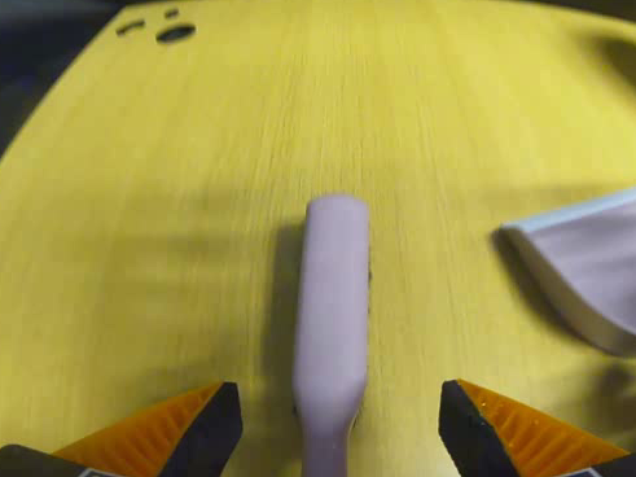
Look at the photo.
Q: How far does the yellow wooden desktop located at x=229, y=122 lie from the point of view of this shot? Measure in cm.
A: ~36.0 centimetres
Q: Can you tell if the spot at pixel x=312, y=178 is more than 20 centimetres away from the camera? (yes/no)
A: yes
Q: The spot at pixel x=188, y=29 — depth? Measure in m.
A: ~0.473 metres
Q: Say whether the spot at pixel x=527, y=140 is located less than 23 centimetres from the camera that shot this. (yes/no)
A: no
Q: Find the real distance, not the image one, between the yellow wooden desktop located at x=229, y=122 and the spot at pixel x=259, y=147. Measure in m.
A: ~0.049 metres
